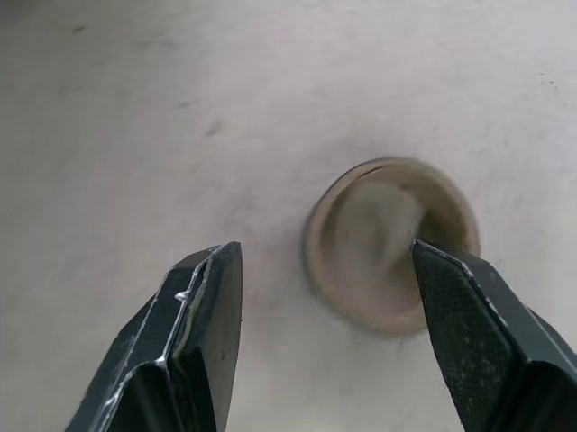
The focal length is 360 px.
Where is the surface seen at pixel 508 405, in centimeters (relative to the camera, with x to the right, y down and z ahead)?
(3.8, 3.2, 6.0)

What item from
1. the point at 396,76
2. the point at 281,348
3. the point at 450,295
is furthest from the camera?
the point at 396,76

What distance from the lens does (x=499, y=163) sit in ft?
0.43

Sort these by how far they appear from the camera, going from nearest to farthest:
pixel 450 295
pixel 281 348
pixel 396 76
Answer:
pixel 450 295 < pixel 281 348 < pixel 396 76

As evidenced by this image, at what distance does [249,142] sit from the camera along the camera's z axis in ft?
0.41

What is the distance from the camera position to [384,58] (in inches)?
5.33

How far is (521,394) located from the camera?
58mm

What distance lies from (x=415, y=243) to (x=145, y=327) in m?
0.07

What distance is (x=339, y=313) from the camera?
11.7 cm

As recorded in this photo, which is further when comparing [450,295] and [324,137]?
[324,137]

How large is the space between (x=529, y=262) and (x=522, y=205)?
21mm

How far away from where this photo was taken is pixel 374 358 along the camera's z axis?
11.4 centimetres

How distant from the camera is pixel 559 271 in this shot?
0.417 feet

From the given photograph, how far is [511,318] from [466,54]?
0.12m

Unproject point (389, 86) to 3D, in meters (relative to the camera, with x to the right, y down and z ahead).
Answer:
(0.039, -0.049, 0.134)

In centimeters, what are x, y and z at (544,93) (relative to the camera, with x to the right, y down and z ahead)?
(10.3, -4.9, 14.0)

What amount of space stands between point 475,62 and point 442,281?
0.10 m

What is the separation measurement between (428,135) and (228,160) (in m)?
0.07

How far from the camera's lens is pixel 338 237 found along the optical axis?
11.9 cm

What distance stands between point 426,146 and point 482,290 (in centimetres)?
7.5

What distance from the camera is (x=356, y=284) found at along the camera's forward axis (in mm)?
117

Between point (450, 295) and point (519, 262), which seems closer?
point (450, 295)

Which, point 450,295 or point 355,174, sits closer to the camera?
point 450,295
